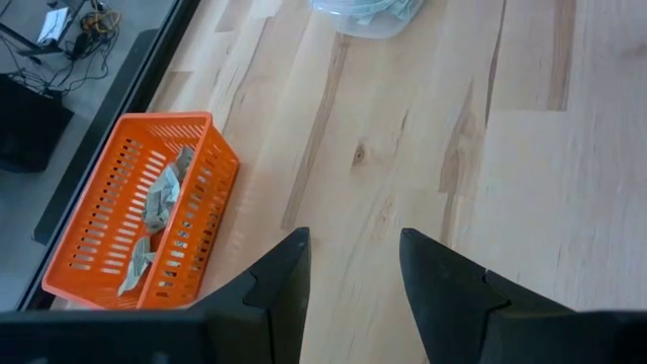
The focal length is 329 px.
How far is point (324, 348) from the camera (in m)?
0.205
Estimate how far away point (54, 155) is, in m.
2.053
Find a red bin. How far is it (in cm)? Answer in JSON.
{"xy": [141, 222], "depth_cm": 30.1}
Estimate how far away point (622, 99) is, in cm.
19.0
